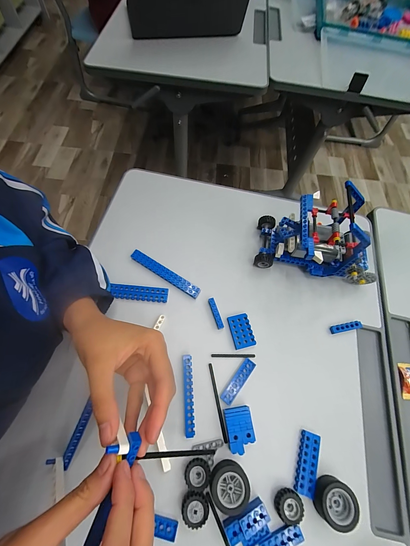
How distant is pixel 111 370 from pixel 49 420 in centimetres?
17.5

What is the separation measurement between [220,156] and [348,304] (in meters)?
1.345

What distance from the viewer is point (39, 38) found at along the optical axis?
161.0cm

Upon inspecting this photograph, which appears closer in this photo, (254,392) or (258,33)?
(254,392)

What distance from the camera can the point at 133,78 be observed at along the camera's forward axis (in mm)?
601

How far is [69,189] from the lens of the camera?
3.960 ft

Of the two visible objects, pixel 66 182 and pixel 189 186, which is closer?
pixel 189 186

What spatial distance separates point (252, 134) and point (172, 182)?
44.96 inches

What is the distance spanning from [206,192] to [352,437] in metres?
0.443

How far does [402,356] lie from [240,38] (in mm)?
892

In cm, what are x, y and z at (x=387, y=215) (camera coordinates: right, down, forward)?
(35.3, -11.2, 44.9)

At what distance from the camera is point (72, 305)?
0.261 m

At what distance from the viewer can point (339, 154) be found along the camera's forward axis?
1.425 meters

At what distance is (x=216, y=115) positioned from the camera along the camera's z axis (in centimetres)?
135.7

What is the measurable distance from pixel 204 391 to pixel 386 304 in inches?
12.57

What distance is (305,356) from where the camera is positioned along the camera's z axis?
1.118 ft

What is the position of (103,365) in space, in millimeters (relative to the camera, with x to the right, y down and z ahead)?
(-89, 80, 202)

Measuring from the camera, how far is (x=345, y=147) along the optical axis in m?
1.448

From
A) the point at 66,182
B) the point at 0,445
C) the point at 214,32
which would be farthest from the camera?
the point at 66,182

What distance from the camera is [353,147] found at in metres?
1.441

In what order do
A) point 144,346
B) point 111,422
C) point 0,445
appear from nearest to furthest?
point 111,422 → point 144,346 → point 0,445

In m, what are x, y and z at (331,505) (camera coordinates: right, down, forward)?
(0.142, 0.261, 0.265)

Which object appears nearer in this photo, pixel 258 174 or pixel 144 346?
pixel 144 346
